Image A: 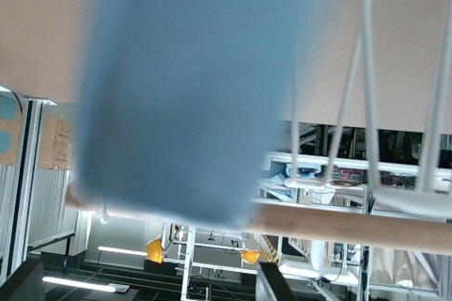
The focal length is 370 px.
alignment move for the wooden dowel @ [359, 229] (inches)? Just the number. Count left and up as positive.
[-4, 1]
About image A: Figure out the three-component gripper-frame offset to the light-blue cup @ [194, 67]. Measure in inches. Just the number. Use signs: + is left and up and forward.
[-1, 4, -1]
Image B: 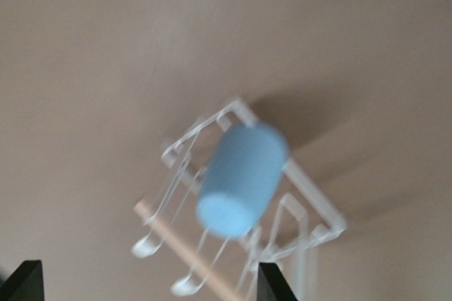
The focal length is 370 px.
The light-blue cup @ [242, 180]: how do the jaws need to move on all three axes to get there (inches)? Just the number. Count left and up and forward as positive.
[-3, 1, 6]
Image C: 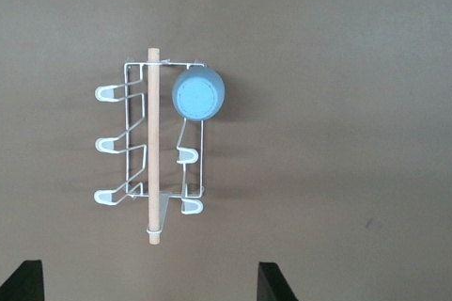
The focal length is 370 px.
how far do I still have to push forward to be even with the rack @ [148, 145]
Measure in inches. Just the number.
12
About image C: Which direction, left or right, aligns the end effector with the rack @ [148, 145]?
left
